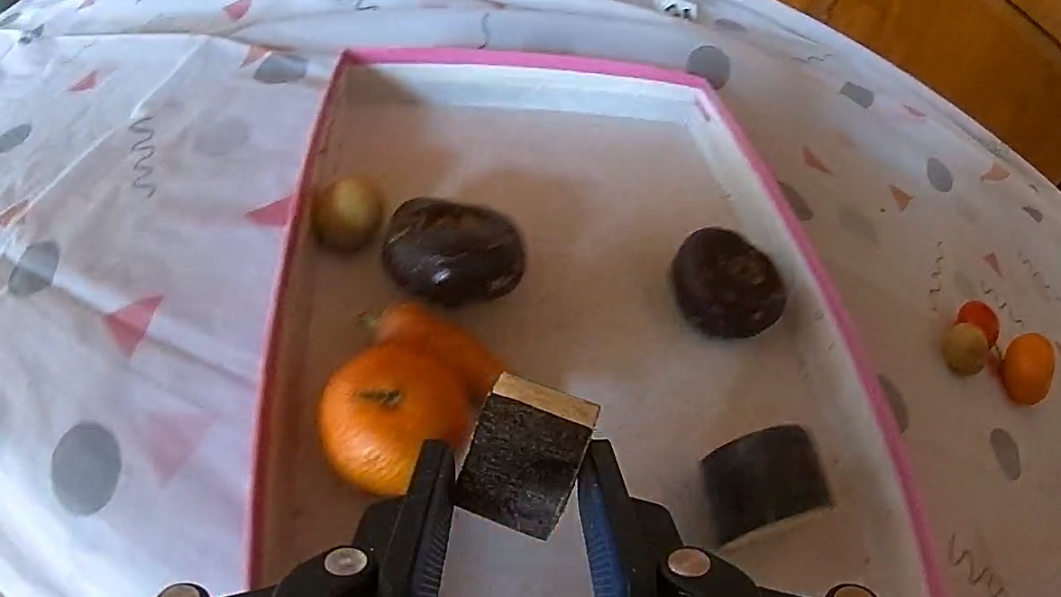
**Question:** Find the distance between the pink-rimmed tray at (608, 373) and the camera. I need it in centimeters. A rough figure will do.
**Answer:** 18 cm

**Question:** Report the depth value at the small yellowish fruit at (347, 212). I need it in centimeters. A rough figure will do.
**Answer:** 18 cm

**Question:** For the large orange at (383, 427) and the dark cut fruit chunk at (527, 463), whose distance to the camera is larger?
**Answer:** The large orange

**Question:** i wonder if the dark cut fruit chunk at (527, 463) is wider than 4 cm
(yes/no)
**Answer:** No

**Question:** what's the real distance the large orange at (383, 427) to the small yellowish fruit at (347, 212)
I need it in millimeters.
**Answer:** 86 mm

